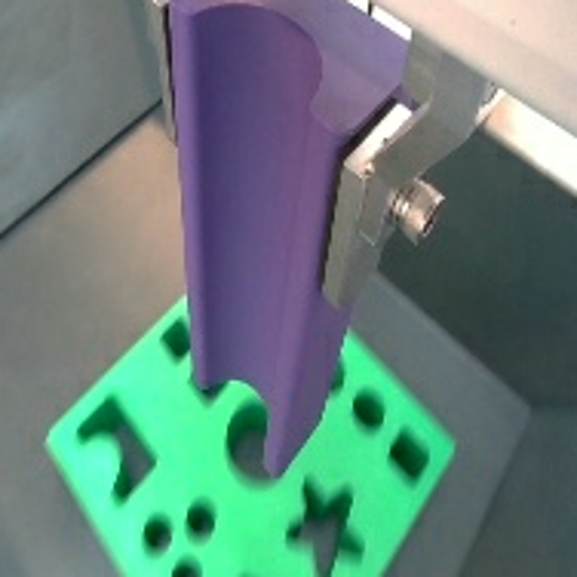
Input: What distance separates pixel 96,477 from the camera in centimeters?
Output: Pixel 96,477 sits about 34.7 cm away.
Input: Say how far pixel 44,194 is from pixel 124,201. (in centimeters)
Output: It comes to 8.9 cm.
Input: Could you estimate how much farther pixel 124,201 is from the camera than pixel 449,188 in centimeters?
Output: Depth difference is 9.1 cm.
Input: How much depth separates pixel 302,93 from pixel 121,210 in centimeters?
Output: Something like 39.0 cm.
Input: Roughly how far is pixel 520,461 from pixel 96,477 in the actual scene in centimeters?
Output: My estimate is 35.4 cm.
